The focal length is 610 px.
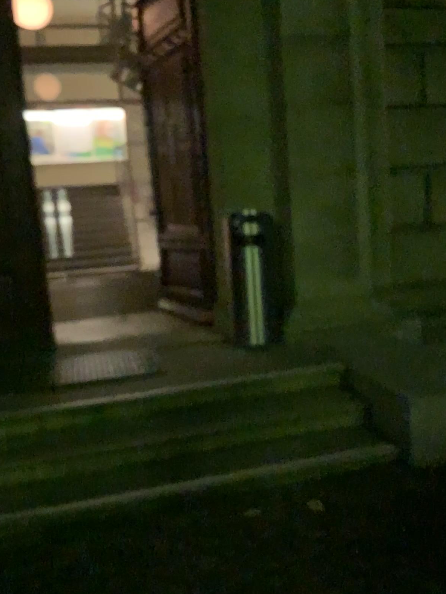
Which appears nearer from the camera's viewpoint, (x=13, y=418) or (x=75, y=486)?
(x=75, y=486)

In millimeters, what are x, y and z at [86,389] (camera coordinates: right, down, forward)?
(-864, 590, 3942)

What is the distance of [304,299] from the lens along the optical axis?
15.8 feet

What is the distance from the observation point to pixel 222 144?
4823mm

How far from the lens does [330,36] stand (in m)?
4.60

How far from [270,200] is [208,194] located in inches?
20.0

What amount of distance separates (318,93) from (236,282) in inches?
62.0

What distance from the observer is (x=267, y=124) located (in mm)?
4888

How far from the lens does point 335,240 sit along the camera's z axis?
15.9ft

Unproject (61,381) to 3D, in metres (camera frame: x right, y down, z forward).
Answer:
(-1.06, 0.56, 4.09)

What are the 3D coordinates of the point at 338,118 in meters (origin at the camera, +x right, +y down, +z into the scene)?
(0.90, -1.39, 4.72)

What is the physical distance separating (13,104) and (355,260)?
2999mm

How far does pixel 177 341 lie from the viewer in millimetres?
4749

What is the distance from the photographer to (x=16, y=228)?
5029mm

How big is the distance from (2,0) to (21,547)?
403 cm

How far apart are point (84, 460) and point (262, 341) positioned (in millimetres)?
1695

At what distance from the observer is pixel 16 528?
300cm

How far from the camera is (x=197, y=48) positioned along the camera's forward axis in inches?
186

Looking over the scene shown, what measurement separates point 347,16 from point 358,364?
2649 mm
